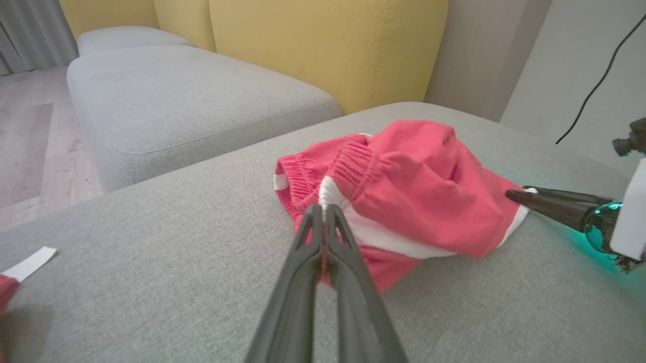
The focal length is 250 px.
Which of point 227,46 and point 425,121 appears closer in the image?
point 425,121

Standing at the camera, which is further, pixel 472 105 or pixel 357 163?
pixel 472 105

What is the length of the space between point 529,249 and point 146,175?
0.533 meters

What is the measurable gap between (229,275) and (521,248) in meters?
0.251

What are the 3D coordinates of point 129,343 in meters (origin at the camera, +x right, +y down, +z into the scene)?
(-0.114, 0.089, 0.139)

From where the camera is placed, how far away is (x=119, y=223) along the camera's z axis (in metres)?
0.222

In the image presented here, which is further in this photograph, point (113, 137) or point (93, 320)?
point (113, 137)

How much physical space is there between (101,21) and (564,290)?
2.848 meters

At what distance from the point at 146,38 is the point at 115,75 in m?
1.050

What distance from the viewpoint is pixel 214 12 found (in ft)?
3.862

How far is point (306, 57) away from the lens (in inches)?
30.71

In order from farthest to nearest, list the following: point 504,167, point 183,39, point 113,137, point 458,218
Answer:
point 183,39
point 113,137
point 504,167
point 458,218

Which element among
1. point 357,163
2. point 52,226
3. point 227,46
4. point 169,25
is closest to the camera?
point 357,163

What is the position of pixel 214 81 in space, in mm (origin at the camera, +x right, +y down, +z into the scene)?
(-273, -279, 615)

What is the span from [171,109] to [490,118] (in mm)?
932

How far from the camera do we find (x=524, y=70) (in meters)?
0.793

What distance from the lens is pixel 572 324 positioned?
170mm

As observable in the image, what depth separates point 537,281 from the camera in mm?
194

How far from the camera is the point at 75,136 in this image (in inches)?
44.14

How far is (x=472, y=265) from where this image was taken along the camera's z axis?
19.7cm

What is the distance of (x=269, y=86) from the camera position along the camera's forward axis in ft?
2.071

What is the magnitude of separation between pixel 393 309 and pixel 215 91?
593mm

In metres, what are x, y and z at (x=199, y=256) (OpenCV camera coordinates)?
(-0.096, 0.050, 0.190)
